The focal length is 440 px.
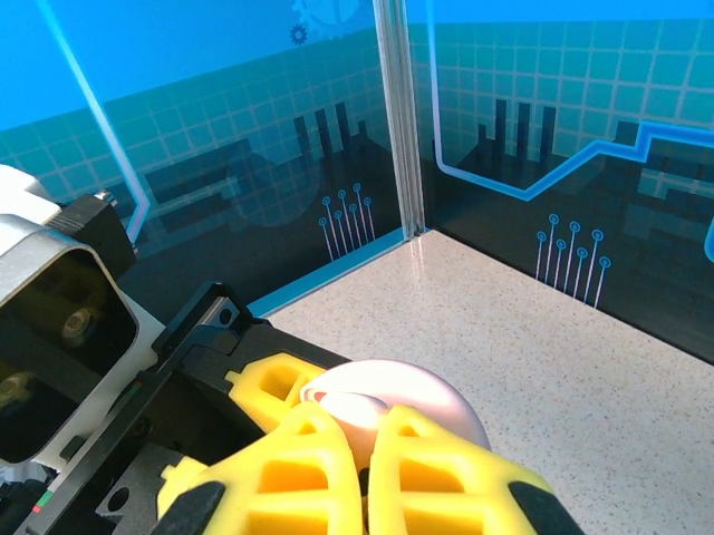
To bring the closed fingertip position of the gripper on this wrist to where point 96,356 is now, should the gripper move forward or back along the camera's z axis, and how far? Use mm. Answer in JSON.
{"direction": "forward", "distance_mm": 27}

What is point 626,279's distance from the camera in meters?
0.62

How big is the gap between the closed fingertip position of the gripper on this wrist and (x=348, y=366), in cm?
1.8

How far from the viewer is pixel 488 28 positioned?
0.64m

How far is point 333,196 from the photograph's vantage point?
87.3cm

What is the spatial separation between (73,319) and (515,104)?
685 millimetres

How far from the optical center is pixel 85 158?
0.62 metres

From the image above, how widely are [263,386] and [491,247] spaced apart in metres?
0.77

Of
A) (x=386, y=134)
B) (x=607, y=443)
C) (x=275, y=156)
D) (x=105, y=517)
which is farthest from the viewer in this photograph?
(x=386, y=134)

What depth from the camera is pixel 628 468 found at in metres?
0.48

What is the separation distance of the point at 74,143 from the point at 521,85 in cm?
64.3

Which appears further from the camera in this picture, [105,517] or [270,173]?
[270,173]

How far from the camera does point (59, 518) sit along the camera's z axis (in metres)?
0.12

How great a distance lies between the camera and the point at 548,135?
24.96 inches

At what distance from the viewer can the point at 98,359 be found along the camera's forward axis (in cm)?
12.2

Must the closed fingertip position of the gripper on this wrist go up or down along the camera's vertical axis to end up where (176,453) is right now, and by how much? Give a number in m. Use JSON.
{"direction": "down", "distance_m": 0.019}

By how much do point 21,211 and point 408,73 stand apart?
32.16 inches

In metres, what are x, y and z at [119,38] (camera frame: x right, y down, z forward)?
(-0.322, -0.316, 0.584)

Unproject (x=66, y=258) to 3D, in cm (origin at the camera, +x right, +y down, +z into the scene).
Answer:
(-6.5, -0.3, 9.6)

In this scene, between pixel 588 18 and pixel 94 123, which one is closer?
pixel 588 18

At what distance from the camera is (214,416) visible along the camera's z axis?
0.15 m

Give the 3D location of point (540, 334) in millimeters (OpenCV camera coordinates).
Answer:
(277, 96, 662)

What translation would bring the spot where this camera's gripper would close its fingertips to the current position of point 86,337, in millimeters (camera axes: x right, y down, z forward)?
(-72, -18, 20)

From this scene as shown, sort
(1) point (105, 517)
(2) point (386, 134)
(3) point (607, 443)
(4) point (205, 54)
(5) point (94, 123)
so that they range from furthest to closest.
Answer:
(2) point (386, 134) → (4) point (205, 54) → (5) point (94, 123) → (3) point (607, 443) → (1) point (105, 517)

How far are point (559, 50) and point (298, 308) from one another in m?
0.57

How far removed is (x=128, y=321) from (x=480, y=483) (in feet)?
0.34

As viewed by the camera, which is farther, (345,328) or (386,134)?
(386,134)
